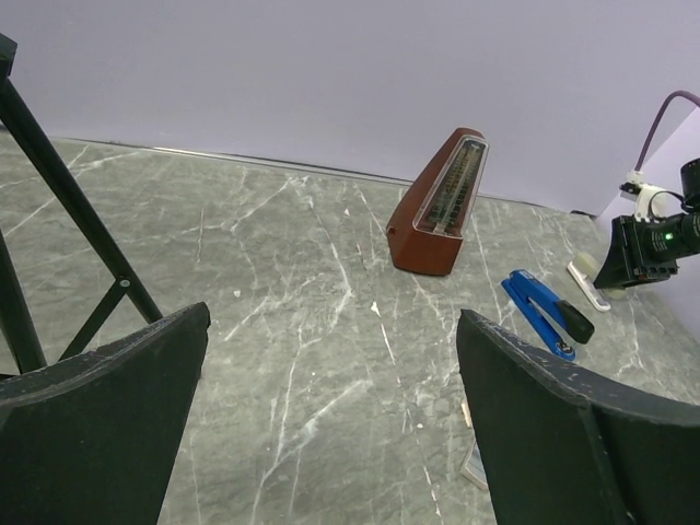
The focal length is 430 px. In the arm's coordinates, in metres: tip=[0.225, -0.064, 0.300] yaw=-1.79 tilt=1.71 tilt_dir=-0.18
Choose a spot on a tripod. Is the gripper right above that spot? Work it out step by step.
Tripod: at (18, 119)
Spot straight below the gripper: below the picture
Error right in the picture ≈ -0.156 m
Error up in the picture ≈ 0.097 m
Picture right, in the arm's axes = (cos(yaw), sin(yaw)) = (cos(-1.79), sin(-1.79)) = (-0.217, -0.976)
Picture up, in the arm's axes = (-sin(yaw), cos(yaw)) = (0.976, -0.217)
Move = error right × picture right + error up × picture up = -0.156 × (-0.217, -0.976) + 0.097 × (0.976, -0.217) = (0.129, 0.131) m
Target = tip + move = (0.225, -0.064) + (0.129, 0.131) = (0.354, 0.067) m
Distance to move = √(0.129² + 0.131²) = 0.184 m
Lined up (within 0.02 m)? 0.184 ≥ 0.02, so no
